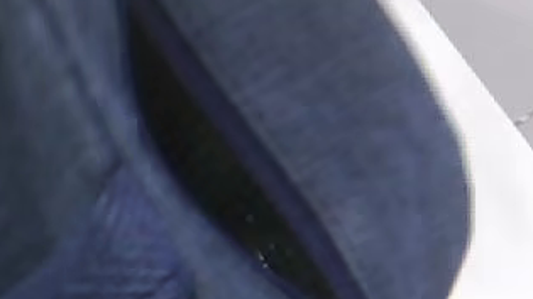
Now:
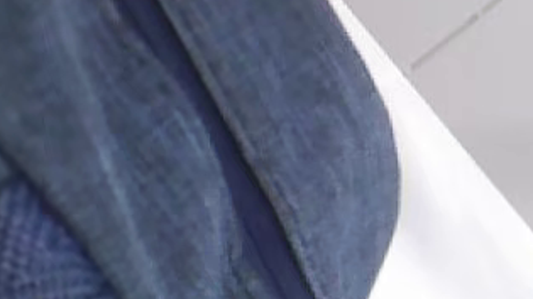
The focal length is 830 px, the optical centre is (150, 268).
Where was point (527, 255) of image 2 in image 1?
out of view
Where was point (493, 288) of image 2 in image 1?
out of view
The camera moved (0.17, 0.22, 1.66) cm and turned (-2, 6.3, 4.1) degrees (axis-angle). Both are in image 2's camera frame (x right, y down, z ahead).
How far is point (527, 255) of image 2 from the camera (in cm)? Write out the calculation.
Same point in image 1: out of view, so can't triangulate
Depth ≈ 65.7 cm
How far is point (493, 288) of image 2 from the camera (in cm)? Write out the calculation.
Same point in image 1: out of view, so can't triangulate
Depth ≈ 59.6 cm
